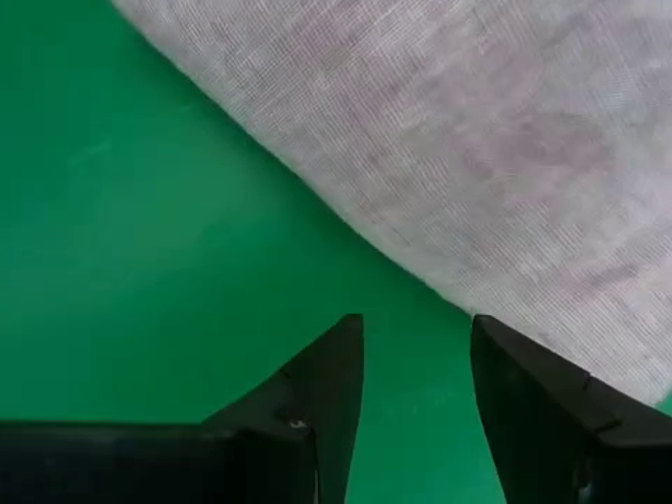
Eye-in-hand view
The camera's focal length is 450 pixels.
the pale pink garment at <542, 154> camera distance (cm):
13.8
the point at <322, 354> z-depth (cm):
8.1
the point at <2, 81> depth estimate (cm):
13.9
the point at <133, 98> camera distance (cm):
14.4
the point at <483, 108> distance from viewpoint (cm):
13.6
